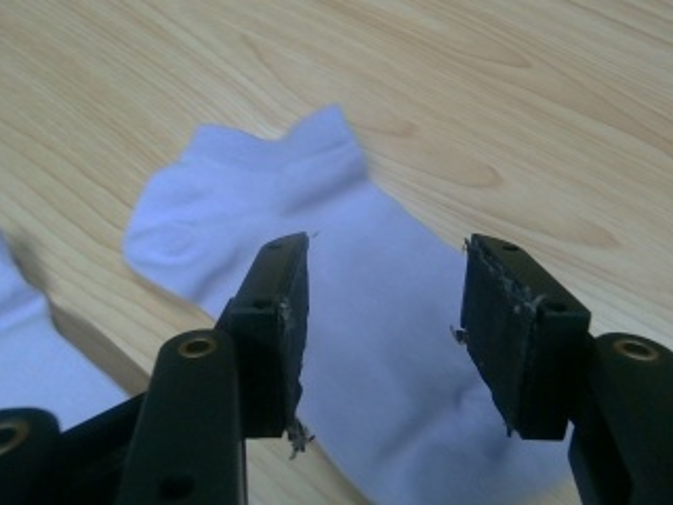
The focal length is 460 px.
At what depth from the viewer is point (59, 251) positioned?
183mm

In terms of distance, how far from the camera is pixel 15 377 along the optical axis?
15.5 cm

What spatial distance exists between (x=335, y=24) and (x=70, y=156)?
137mm

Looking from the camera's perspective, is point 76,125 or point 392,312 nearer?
point 392,312

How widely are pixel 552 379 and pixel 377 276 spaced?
0.342ft

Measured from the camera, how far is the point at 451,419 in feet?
0.50

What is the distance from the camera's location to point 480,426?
0.15 meters

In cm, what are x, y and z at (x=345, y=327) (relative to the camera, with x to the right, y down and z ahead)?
(0.4, 2.7, 16.7)

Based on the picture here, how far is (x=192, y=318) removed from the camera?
6.71 inches

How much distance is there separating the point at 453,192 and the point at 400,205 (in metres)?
0.02

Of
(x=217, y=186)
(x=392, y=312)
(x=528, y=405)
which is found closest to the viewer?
(x=528, y=405)

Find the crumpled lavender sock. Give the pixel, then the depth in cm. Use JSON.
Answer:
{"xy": [360, 316], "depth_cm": 16.8}

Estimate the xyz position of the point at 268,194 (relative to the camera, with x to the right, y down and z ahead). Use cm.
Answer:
(-2.8, -2.4, 18.7)

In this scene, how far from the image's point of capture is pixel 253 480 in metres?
0.15

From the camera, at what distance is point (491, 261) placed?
90 millimetres

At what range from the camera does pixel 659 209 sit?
0.18 m

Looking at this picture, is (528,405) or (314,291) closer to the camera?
(528,405)

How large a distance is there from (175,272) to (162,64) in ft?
0.35
